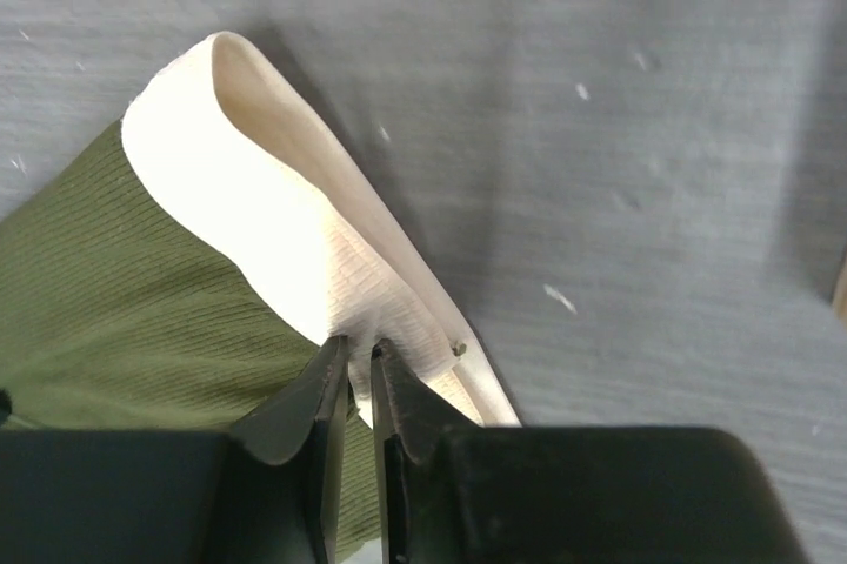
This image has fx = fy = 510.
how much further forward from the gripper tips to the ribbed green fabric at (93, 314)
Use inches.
1.1 in
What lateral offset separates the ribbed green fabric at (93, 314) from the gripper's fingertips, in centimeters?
9.4 cm left
